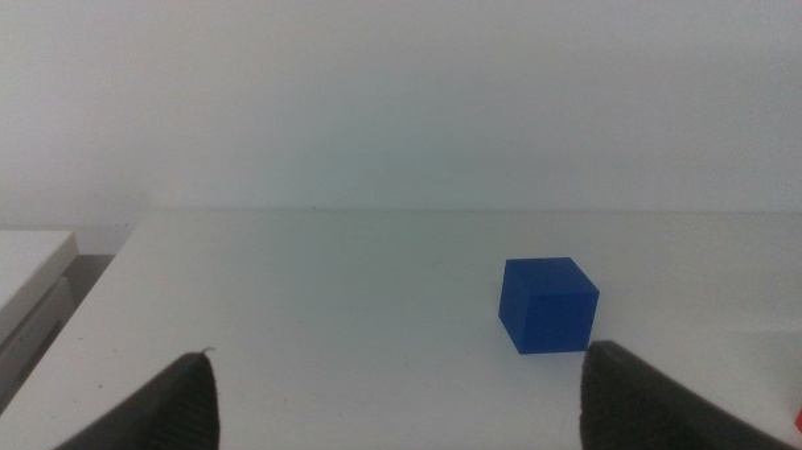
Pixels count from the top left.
Distance from the claw tips to the blue cube seen at (551, 294) is estimated at 0.309 m.
